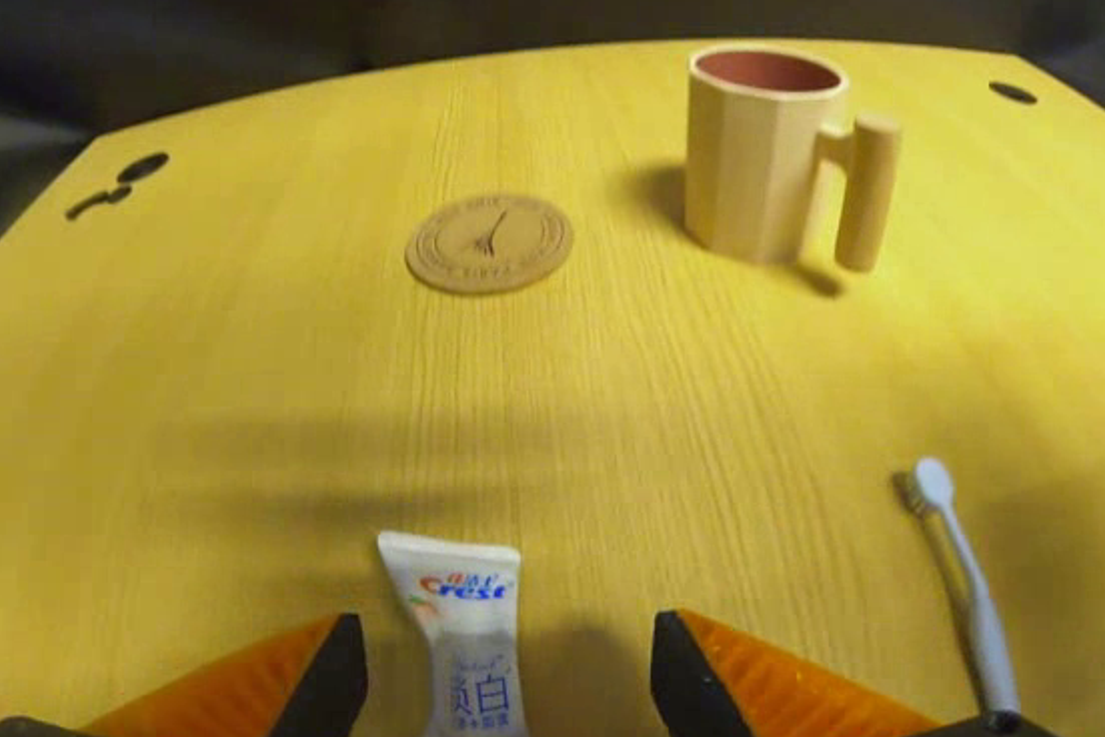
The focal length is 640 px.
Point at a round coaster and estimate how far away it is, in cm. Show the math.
Pixel: (489, 245)
Edges: (403, 257), (573, 233)
Size in pixels = sqrt((573 - 403)**2 + (257 - 233)**2) = 172 px
True size ~ 9.1 cm
Distance from the camera = focal length * true size / size in pixels = 640 * 9.1 / 172 = 33.9 cm
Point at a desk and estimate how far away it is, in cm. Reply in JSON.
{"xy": [629, 407], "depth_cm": 24.4}
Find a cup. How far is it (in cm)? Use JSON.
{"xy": [773, 155], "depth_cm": 25.2}
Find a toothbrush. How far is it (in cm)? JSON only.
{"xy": [979, 627], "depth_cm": 14.5}
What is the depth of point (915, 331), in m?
0.250
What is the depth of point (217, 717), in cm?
8.8
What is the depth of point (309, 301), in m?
0.318
